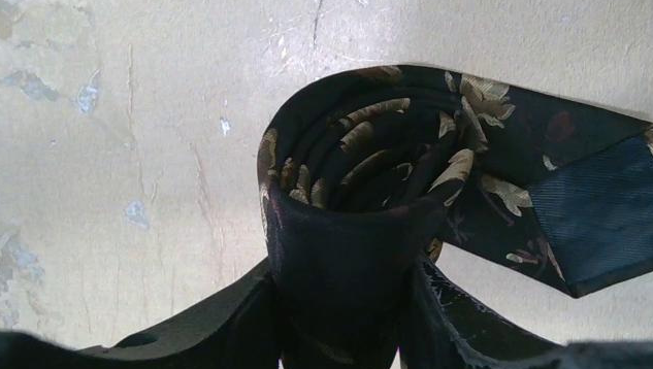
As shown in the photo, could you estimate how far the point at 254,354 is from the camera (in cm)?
9.6

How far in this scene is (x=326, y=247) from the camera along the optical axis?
10.2 cm

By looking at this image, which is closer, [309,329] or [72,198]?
[309,329]

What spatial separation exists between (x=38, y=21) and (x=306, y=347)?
0.24m

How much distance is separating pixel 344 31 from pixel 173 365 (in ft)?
0.55

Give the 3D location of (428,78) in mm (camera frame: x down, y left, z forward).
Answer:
(-44, -43, 180)

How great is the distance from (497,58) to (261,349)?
0.14 metres

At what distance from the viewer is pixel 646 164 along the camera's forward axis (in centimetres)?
15.8

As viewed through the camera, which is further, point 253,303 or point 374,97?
point 374,97

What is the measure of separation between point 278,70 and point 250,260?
0.346 feet

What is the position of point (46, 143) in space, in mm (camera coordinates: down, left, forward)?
(-24, 165, 281)

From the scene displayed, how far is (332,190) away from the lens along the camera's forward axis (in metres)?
0.15

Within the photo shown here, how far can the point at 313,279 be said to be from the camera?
10.9 cm

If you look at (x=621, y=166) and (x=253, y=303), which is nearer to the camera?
(x=253, y=303)

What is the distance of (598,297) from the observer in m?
0.19

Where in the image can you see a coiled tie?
[373,161]

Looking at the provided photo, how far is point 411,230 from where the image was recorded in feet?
0.35

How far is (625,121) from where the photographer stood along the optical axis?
6.31 inches
